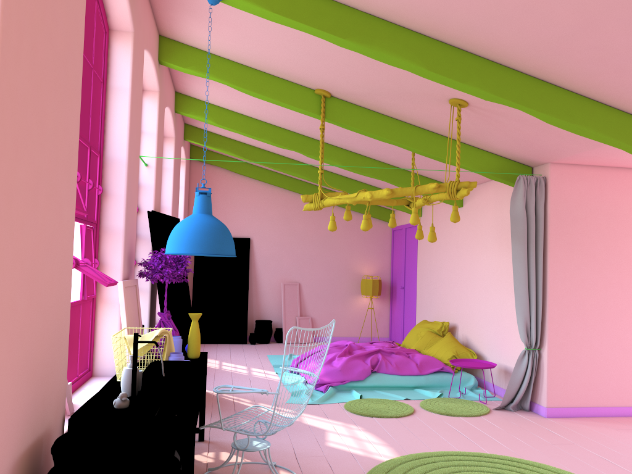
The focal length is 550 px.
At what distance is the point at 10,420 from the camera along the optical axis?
214 centimetres

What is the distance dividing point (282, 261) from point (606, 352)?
6896mm

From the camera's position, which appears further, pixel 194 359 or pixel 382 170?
pixel 382 170

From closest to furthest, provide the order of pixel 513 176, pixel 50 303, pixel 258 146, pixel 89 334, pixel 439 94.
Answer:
pixel 50 303
pixel 89 334
pixel 439 94
pixel 513 176
pixel 258 146

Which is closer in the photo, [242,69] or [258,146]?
[242,69]

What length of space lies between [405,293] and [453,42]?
7428mm

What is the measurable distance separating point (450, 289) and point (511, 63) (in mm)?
5150

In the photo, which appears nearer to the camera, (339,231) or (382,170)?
(382,170)

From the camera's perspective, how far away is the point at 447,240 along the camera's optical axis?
30.3 ft

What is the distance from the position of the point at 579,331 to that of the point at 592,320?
22 centimetres

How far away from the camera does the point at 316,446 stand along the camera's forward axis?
4.99 meters

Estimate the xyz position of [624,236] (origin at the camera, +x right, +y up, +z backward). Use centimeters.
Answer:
(366, 8, -649)

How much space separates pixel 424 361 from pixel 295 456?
3.48 metres

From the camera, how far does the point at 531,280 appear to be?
6.35m

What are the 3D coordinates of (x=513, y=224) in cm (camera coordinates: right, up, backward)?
(232, 22, -643)

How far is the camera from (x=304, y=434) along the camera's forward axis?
5.33 meters

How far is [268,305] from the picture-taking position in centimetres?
1177

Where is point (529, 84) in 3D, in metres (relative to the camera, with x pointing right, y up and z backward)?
(1.76, 1.30, -4.50)

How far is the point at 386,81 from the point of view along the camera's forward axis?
547 centimetres

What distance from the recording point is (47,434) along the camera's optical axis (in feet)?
8.57

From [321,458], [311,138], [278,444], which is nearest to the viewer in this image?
[321,458]

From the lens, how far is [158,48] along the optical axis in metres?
6.00

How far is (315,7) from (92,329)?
306cm
